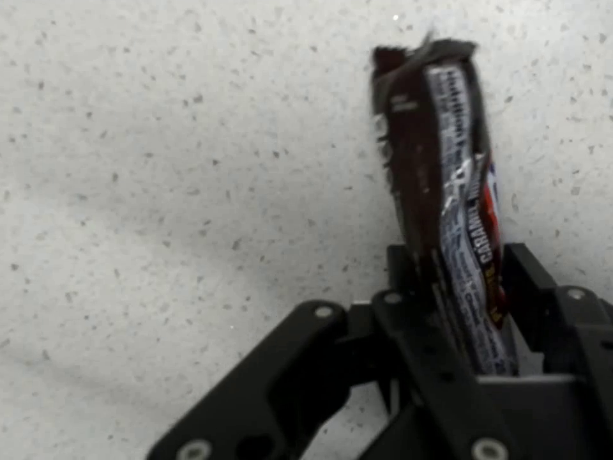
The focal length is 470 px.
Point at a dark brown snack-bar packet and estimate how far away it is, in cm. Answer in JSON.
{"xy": [427, 98], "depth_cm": 12.5}
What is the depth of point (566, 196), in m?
0.168
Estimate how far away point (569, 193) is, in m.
0.168
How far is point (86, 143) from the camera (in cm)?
16.1
